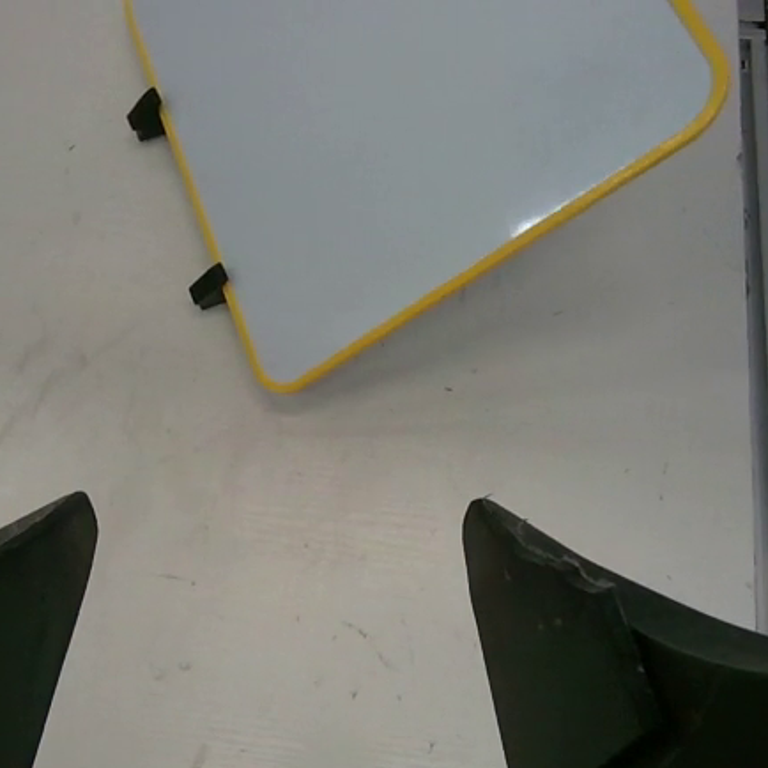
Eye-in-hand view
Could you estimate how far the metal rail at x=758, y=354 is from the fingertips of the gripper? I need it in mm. Around 449 mm to the metal rail at x=758, y=354.
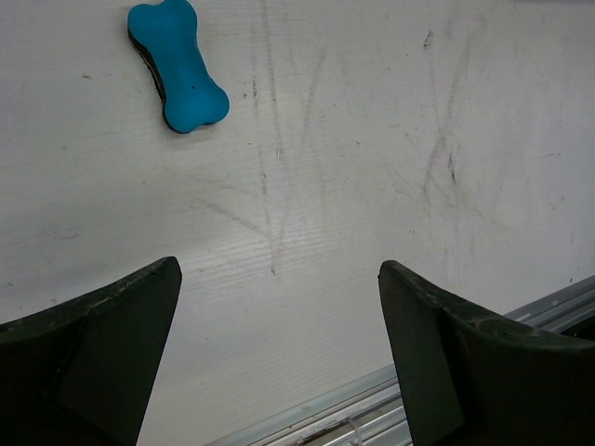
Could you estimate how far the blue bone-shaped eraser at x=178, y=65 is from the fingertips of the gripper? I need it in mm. Around 138 mm to the blue bone-shaped eraser at x=178, y=65.
